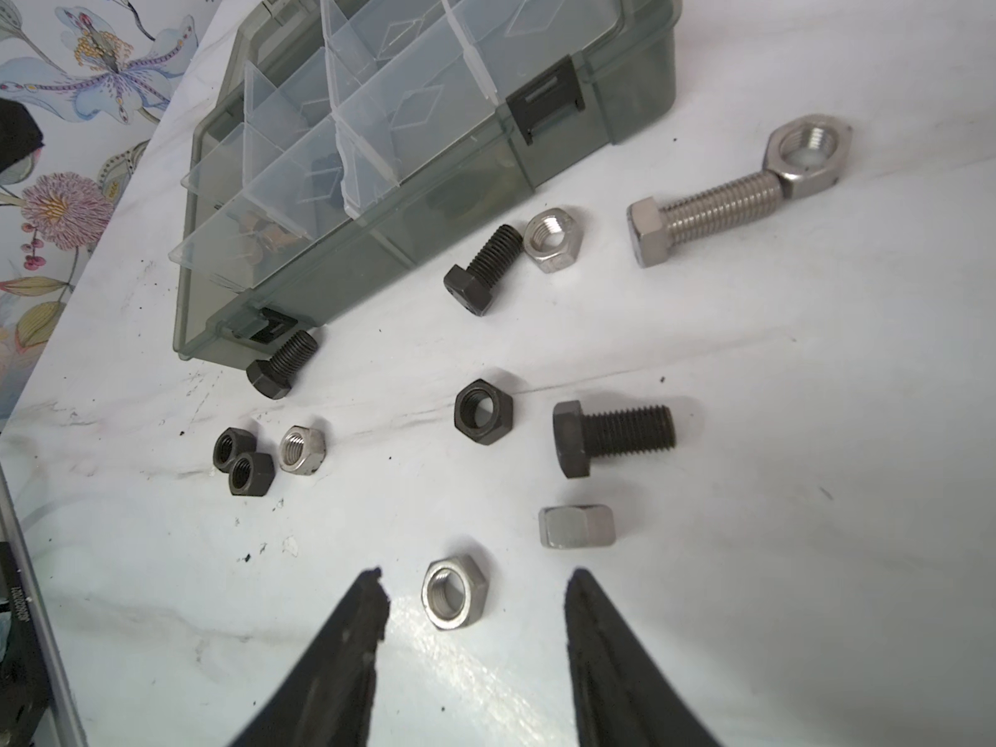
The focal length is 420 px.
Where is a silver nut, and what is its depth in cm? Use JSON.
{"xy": [454, 582], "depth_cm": 17.6}
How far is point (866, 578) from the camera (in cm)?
11.9
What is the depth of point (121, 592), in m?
0.29
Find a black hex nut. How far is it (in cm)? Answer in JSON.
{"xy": [250, 478], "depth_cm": 23.8}
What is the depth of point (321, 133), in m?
0.22
